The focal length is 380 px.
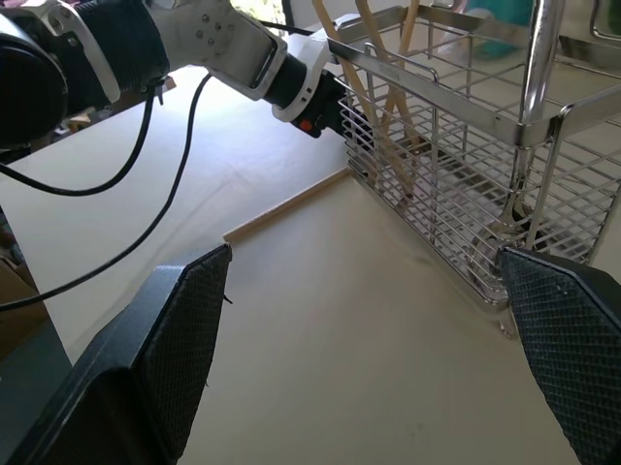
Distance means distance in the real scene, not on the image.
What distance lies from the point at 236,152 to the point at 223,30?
208mm

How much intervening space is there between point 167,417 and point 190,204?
1.238 ft

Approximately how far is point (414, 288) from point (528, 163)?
0.125 meters

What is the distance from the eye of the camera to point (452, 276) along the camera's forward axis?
0.878 feet

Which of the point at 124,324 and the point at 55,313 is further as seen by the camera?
the point at 55,313

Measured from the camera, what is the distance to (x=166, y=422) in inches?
2.53

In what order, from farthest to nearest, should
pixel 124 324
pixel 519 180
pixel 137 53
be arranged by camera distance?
pixel 137 53, pixel 519 180, pixel 124 324

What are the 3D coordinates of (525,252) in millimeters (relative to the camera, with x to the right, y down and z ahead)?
(53, 5, 91)

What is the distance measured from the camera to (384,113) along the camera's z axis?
292 millimetres

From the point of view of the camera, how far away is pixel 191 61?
294 millimetres

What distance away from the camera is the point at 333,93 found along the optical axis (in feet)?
1.162

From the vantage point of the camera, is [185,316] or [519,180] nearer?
[185,316]

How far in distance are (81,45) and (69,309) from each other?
22.2 cm

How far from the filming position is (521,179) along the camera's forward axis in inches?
7.12

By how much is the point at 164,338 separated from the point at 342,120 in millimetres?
328

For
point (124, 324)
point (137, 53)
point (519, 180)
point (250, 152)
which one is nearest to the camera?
point (124, 324)

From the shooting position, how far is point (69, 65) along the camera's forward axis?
0.235m

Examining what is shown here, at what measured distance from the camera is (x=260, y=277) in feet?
1.038

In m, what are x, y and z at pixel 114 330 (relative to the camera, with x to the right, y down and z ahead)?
(-0.032, 0.017, 0.064)

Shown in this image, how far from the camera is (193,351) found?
0.075 meters

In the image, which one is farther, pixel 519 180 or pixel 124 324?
pixel 519 180

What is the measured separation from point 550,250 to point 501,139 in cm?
11.8

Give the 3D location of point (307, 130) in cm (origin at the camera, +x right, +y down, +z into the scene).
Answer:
(0.1, -10.1, 37.8)
